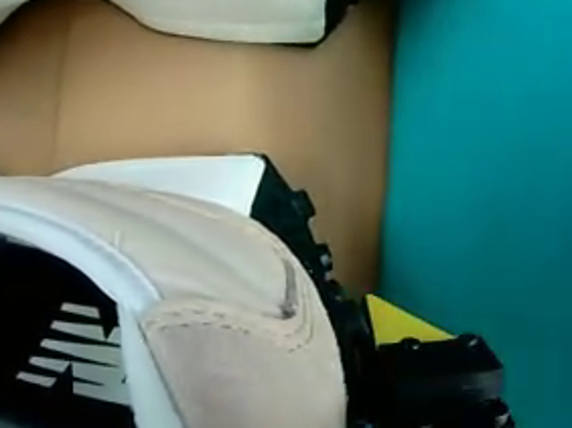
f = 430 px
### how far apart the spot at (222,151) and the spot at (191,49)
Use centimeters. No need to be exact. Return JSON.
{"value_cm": 4}

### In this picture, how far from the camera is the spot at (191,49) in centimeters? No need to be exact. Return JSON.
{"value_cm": 16}

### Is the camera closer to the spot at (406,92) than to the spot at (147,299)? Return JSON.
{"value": false}

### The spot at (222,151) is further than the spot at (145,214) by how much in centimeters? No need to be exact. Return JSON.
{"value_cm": 9}

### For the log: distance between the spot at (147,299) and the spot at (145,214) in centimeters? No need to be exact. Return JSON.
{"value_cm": 2}

